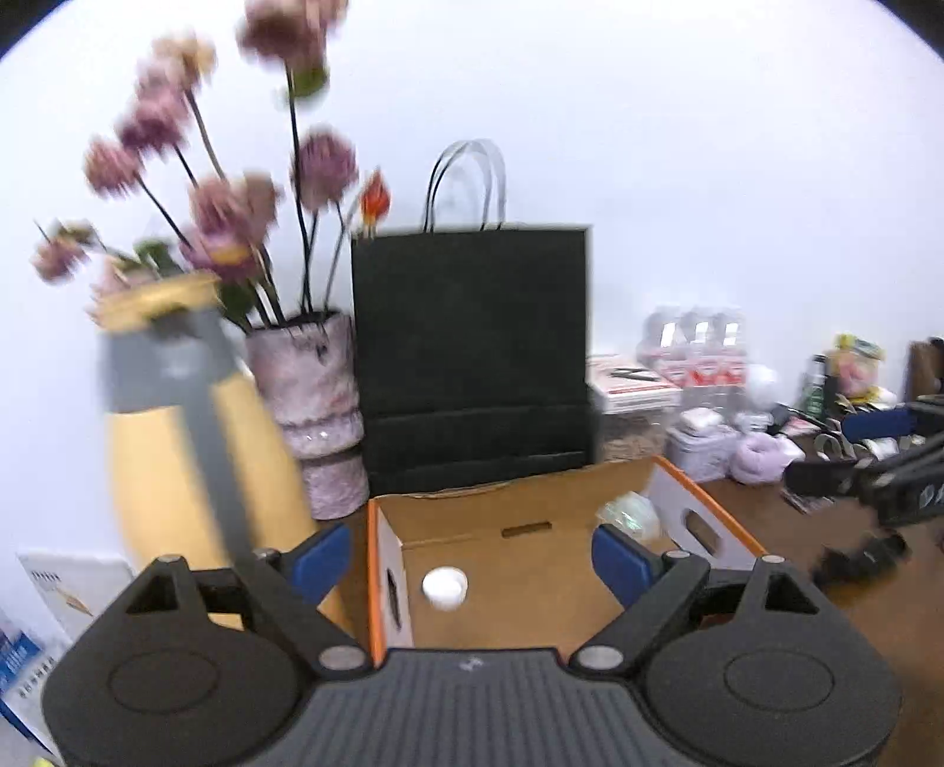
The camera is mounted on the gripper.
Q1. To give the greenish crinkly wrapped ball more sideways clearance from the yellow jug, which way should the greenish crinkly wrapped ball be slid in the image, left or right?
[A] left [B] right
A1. B

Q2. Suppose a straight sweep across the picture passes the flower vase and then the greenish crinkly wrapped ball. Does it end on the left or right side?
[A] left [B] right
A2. B

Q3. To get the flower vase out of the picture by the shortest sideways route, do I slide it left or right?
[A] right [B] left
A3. B

